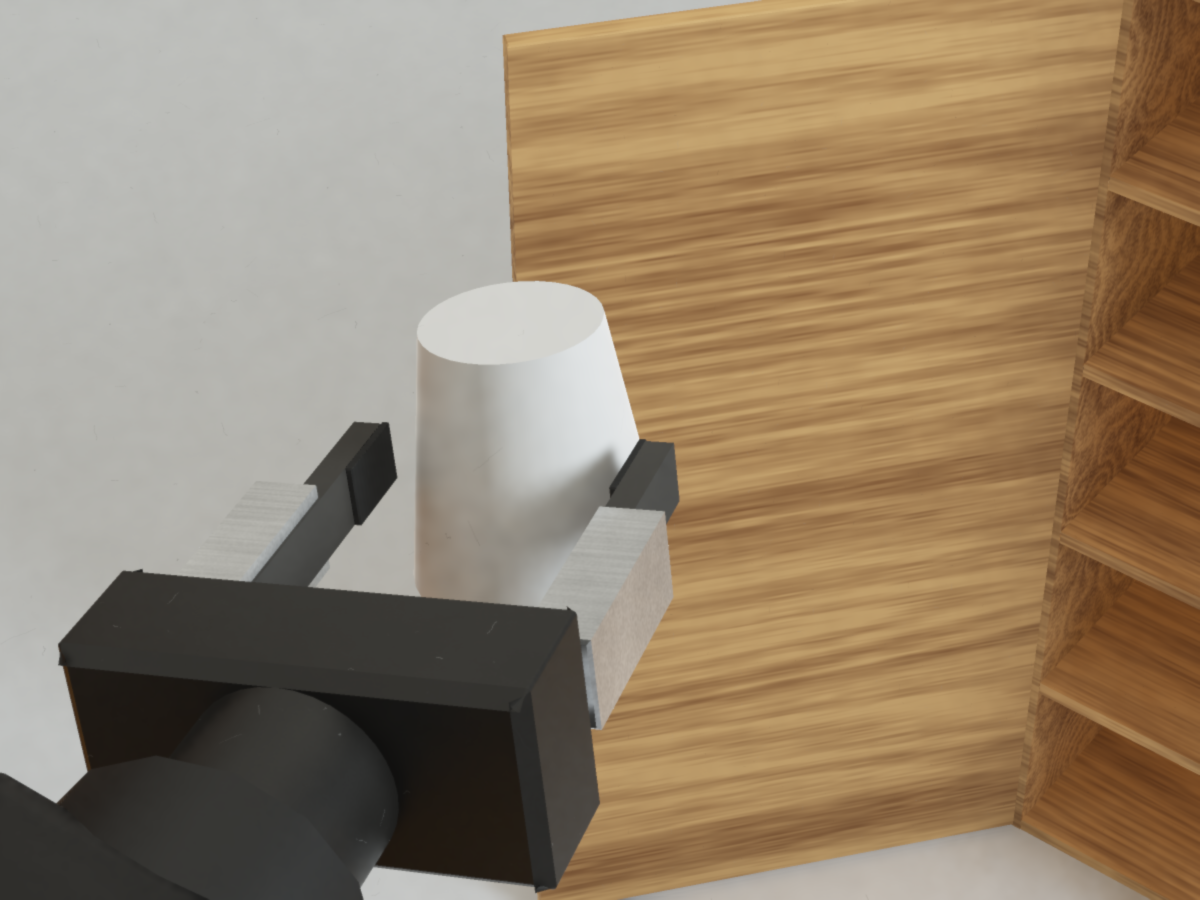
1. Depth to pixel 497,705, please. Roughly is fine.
about 0.6 m
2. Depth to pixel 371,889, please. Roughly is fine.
about 2.0 m
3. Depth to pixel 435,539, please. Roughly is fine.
about 0.8 m
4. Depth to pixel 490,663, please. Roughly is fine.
about 0.6 m
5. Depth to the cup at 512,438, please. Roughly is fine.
about 0.7 m
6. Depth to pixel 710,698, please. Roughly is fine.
about 1.8 m
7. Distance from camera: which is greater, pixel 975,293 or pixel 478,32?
pixel 478,32
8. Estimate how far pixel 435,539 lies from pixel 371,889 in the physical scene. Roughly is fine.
about 1.2 m
